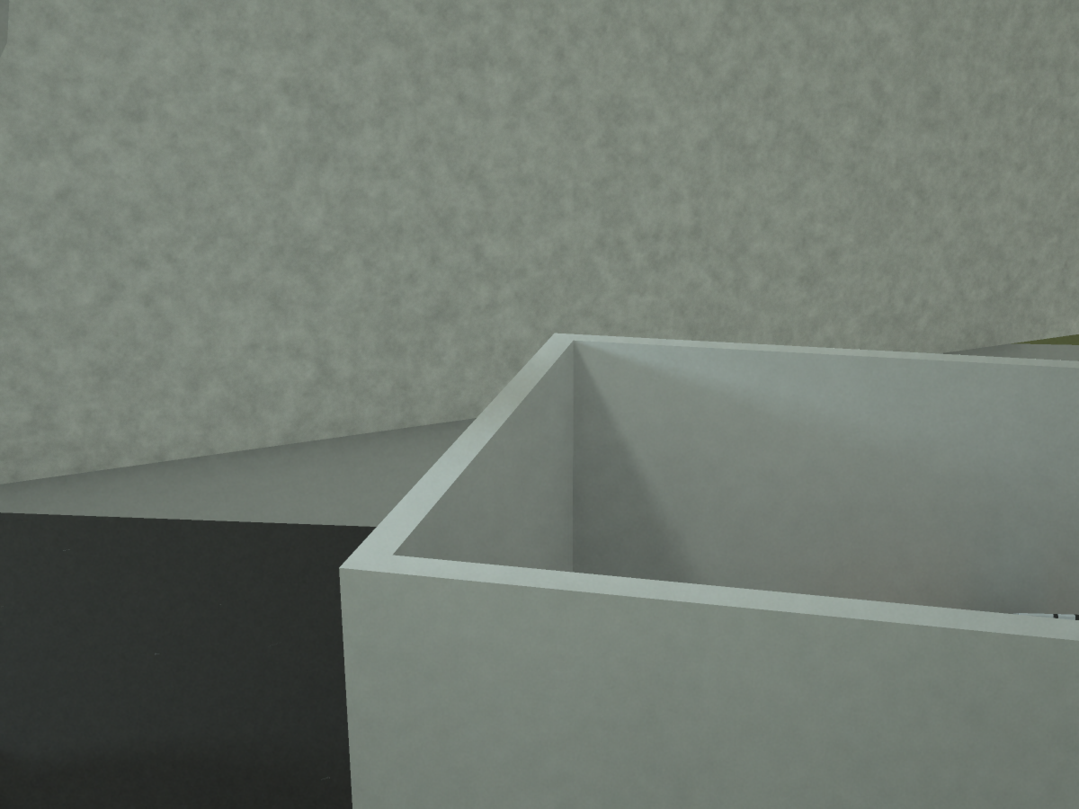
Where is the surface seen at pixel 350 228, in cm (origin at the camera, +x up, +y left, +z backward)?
(53.1, 57.2, -391.8)

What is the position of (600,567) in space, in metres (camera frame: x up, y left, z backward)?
(-0.088, -0.033, -0.696)

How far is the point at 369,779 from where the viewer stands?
16.50 inches

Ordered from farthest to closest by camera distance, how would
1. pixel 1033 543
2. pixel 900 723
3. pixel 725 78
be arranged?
pixel 725 78
pixel 1033 543
pixel 900 723

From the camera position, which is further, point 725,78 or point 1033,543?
point 725,78

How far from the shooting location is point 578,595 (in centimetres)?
38.2

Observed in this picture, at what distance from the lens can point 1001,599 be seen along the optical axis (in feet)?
2.132

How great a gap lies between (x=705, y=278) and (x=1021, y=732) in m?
4.176

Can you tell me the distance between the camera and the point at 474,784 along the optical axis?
0.410 meters

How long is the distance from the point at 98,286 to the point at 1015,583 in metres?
3.391

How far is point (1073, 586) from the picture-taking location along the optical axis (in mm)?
639

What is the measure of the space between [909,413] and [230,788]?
39.2 centimetres

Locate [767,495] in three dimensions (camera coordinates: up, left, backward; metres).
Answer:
(-0.047, -0.116, -0.662)

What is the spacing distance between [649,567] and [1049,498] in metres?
0.203

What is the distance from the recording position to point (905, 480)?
0.643m

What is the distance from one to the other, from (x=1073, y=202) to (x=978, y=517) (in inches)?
192.57

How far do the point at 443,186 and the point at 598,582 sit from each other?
3.701 m

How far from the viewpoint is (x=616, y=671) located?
0.387 metres

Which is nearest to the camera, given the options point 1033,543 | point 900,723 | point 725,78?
point 900,723

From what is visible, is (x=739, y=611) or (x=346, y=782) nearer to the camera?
(x=739, y=611)

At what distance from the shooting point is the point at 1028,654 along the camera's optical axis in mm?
355

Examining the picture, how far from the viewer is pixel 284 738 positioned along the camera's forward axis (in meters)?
0.711
